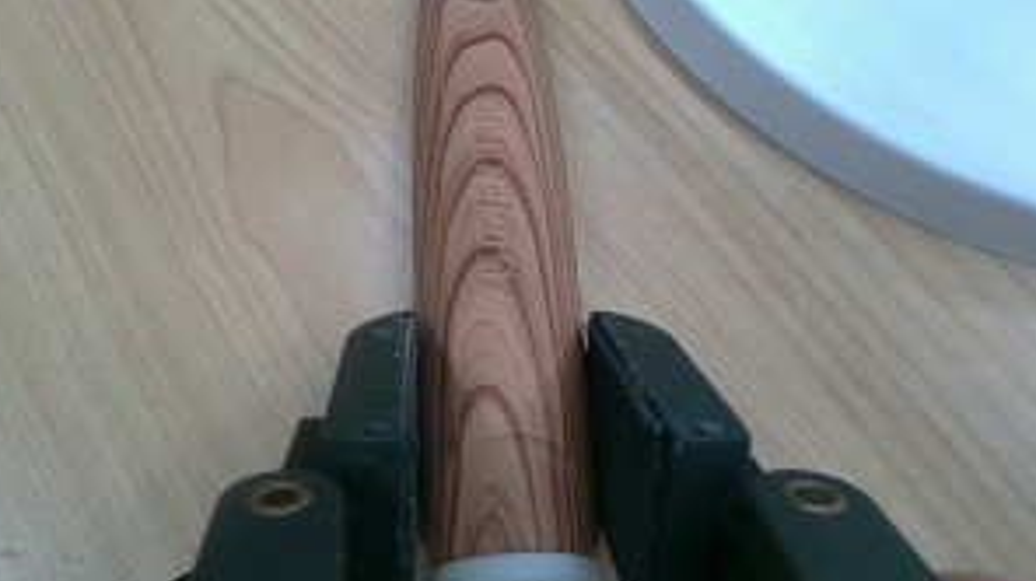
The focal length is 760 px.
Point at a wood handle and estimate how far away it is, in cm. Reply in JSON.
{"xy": [495, 243], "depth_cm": 9.4}
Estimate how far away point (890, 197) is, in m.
0.125
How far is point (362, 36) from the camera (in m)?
0.141
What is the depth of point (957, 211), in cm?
12.1
